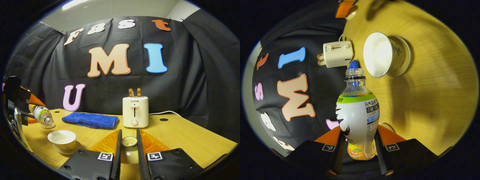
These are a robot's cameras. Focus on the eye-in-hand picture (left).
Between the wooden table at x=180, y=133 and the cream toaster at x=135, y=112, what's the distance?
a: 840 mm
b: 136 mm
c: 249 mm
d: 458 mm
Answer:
c: 249 mm
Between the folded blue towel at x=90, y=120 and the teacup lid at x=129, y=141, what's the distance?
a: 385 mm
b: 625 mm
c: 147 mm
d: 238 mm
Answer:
a: 385 mm
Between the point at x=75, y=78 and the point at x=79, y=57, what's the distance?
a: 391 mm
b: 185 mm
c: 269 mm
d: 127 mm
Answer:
c: 269 mm
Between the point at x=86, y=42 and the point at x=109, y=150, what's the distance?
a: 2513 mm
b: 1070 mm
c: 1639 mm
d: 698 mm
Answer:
b: 1070 mm
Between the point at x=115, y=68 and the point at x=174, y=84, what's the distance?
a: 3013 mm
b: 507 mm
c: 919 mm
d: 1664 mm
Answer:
b: 507 mm
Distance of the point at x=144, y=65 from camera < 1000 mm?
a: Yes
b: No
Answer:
a: Yes
